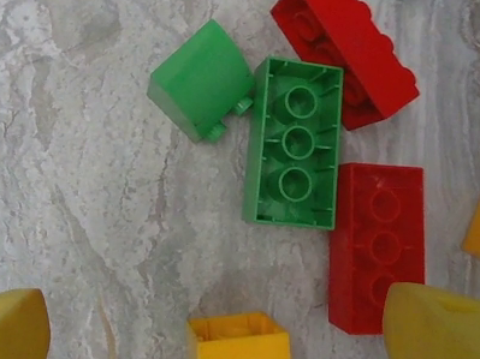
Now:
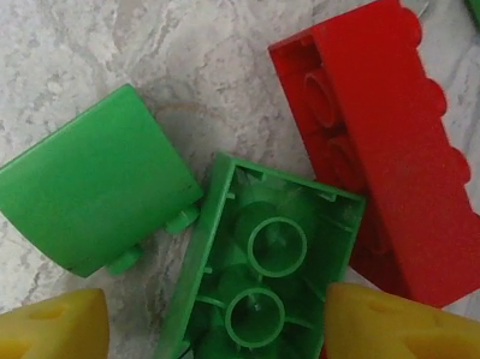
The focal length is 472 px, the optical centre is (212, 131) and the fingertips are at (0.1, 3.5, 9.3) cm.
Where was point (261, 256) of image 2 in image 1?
[293, 109]
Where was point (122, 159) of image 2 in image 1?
[214, 57]
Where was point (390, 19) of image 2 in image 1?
out of view
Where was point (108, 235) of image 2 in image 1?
[212, 104]
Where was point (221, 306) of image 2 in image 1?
[277, 141]
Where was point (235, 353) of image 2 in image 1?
[291, 164]
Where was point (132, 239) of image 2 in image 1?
[222, 109]
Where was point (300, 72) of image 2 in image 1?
[291, 17]
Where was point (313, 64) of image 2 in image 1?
[298, 6]
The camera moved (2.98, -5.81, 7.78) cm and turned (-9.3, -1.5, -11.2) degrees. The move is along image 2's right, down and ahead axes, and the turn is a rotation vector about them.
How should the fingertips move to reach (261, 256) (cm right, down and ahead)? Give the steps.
Match in image 1: (293, 109)
Lens distortion: small
Corrected for the turn = (293, 109) rotated by (9.3, 1.5, 11.2) degrees = (318, 49)
Parallax in y = 49 - 256 = -207 px
Pixels from centre = 49 - 131 = -82 px
Depth = (focal length · move down - pixels from centre · move ahead) / parallax = (472 · (-5.81) - (-82) · 7.78) / (-207) = (-2742.32 - (-637.96)) / (-207) = -2104.36 / (-207) = 10.2 cm
Right of the camera = (x - centre x) · depth / focal length = (261 - 212) · 10.2 / 472 = 1.1 cm
Down from the camera = (y - centre y) · depth / focal length = (256 - 131) · 10.2 / 472 = 2.7 cm
Offset = (right, down, depth) - fingertips = (1.1, 2.7, 10.2) - (0.1, 3.5, 9.3) = (1.0, -0.8, 0.9) cm
Is that point where the fingertips would close? maybe
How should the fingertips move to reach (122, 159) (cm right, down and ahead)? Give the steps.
Match in image 1: (214, 57)
Lens distortion: small
Corrected for the turn = (214, 57) rotated by (9.3, 1.5, 11.2) degrees = (249, -21)
Parallax in y = -21 - 159 = -180 px
Pixels from centre = -21 - 131 = -152 px
Depth = (focal length · move down - pixels from centre · move ahead) / parallax = (472 · (-5.81) - (-152) · 7.78) / (-180) = (-2742.32 - (-1182.56)) / (-180) = -1559.76 / (-180) = 8.7 cm
Right of the camera = (x - centre x) · depth / focal length = (122 - 212) · 8.7 / 472 = -1.7 cm
Down from the camera = (y - centre y) · depth / focal length = (159 - 131) · 8.7 / 472 = 0.5 cm
Offset = (right, down, depth) - fingertips = (-1.7, 0.5, 8.7) - (0.1, 3.5, 9.3) = (-1.8, -3.0, -0.6) cm
Is that point where the fingertips would close? no
